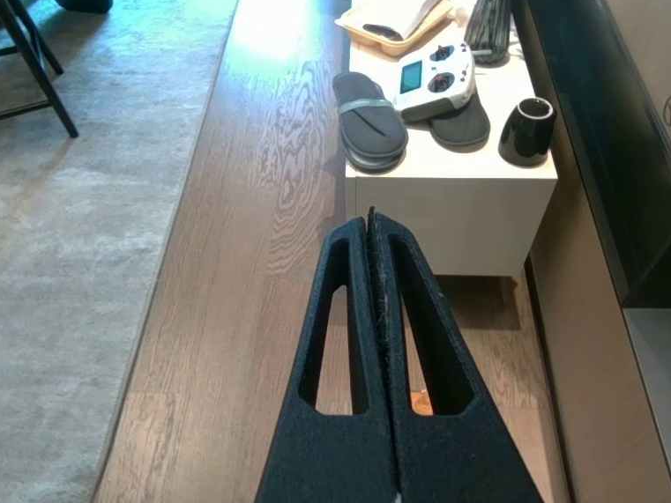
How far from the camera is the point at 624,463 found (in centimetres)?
83.7

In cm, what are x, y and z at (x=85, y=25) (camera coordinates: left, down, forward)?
(95.3, -85.6, 211.0)

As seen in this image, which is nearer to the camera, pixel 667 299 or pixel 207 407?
pixel 667 299

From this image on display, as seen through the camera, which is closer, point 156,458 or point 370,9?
point 156,458

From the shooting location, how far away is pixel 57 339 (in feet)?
4.218

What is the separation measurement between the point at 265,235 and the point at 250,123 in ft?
1.511

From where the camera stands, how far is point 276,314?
132.3cm

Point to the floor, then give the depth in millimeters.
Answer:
(250,308), 1335 millimeters

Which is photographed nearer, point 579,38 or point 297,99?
point 579,38

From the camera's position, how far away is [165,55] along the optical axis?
198.3 cm

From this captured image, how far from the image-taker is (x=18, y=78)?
1.910m

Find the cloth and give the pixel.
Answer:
(421, 402)

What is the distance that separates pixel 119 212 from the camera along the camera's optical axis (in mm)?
1527

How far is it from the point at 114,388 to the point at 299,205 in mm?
658

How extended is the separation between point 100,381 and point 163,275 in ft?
0.987

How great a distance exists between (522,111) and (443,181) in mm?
184

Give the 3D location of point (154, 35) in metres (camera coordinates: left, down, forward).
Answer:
(0.673, -0.796, 2.062)

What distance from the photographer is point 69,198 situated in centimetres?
156.1

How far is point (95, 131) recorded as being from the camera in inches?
68.37
